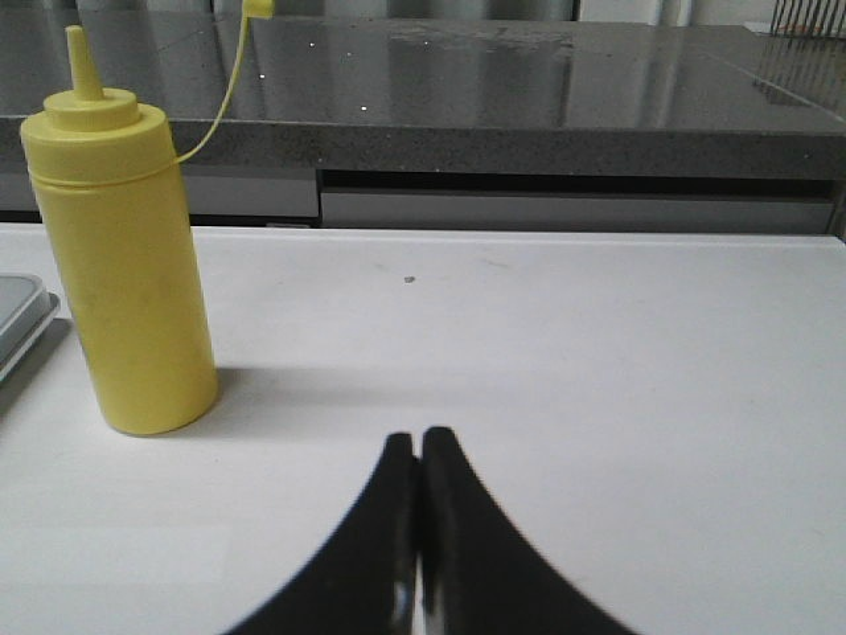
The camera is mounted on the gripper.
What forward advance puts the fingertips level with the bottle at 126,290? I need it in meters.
0.185

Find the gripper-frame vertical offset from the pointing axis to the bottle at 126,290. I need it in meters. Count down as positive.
0.030

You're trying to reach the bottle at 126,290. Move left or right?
left

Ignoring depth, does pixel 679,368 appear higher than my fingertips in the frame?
yes

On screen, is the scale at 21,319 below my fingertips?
no

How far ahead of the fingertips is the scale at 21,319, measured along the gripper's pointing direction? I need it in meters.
0.259

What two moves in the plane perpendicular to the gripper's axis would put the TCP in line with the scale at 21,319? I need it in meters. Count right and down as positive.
-0.239, 0.074

